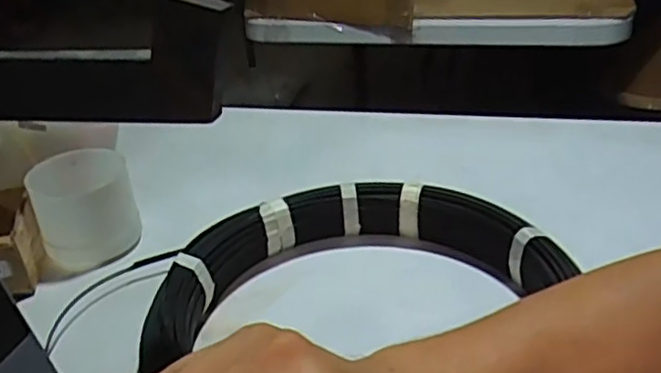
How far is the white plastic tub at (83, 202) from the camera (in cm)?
55.8
